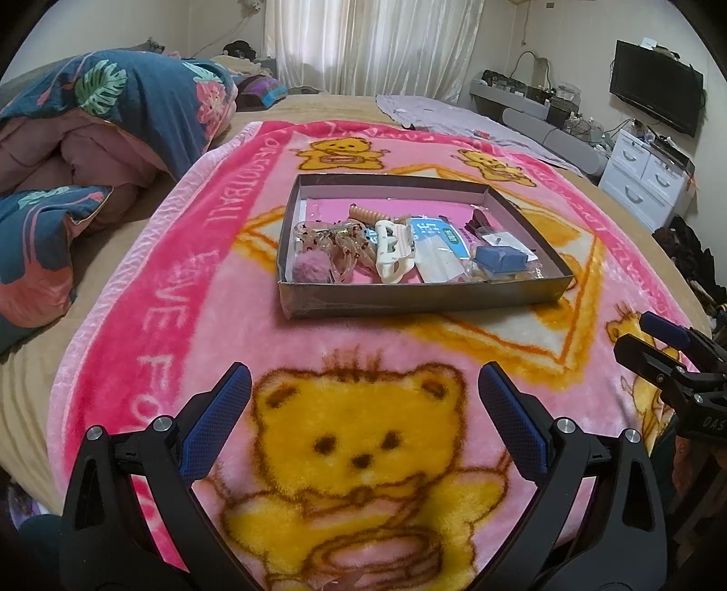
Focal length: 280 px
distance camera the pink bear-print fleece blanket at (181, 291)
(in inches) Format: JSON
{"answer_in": 9.5}
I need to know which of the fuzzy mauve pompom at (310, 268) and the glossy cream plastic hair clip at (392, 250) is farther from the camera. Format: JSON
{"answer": "glossy cream plastic hair clip"}
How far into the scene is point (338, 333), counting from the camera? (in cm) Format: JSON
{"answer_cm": 22.0}
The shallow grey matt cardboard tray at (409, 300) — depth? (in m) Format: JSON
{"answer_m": 0.225}
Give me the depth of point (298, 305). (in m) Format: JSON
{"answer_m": 0.217}
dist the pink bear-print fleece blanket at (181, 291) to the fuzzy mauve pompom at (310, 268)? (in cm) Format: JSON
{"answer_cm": 14.4}
